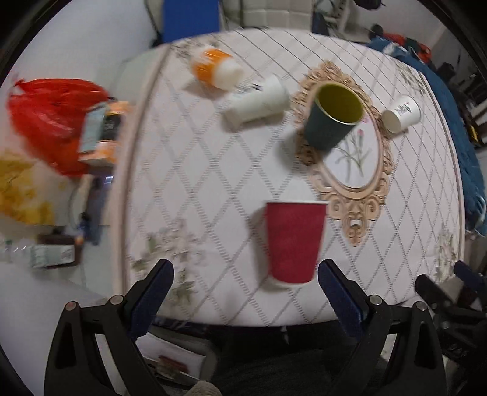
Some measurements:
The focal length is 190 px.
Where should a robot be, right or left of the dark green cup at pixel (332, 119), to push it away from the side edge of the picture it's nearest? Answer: Right.
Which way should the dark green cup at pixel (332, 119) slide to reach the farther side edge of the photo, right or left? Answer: Left.
